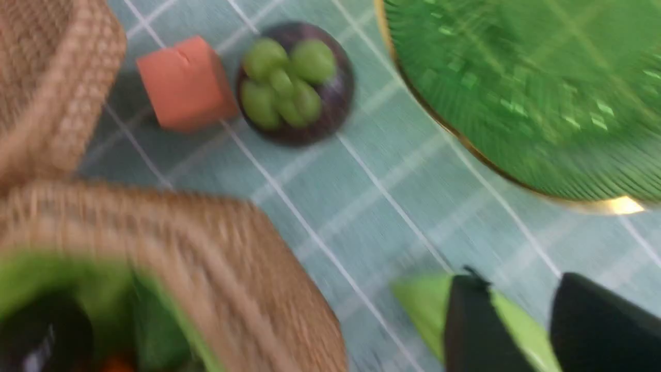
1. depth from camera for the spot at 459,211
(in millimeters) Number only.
273
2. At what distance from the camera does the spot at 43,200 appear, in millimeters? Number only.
172
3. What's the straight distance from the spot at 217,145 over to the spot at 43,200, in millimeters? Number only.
120
